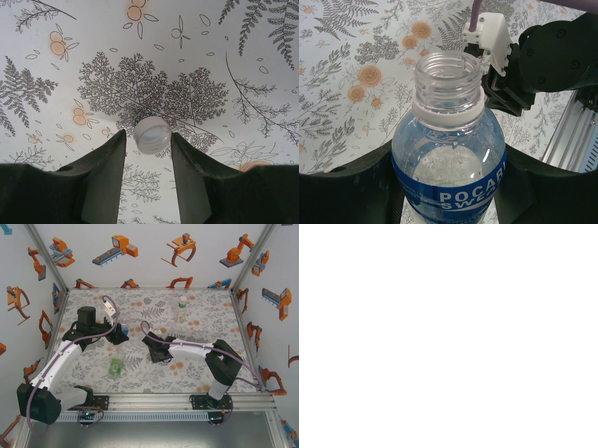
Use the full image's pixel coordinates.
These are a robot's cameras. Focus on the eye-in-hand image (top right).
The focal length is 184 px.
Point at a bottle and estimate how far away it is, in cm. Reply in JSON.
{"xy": [448, 154], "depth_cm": 9.0}
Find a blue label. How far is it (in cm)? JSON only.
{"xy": [453, 198], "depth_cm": 8.6}
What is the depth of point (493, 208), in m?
0.342
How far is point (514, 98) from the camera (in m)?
0.265
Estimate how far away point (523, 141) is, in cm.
39.0
